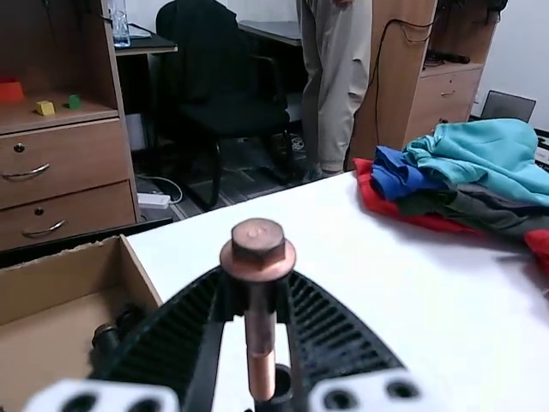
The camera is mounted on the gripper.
Would you say the black office chair seen at [224, 78] is behind the copper hex-head bolt seen at [260, 249], depth-wise, from the camera's view? Yep.
Estimate the distance that separates the copper hex-head bolt seen at [260, 249] and the point at [540, 81]. About 274.3 centimetres.
From the camera's point of view, is the point at [449, 189] more than 18 centimetres away? Yep.
what depth is the point at [515, 373] at About 29.1 centimetres.
Measure how far the point at [101, 220] and the black office chair seen at [224, 78] are from each other. About 103.0 centimetres.
What's the distance from my viewpoint to the point at [471, 100]? About 214.8 centimetres.
Are the camera and the point at [503, 314] separated by more than 70 centimetres? Nope.
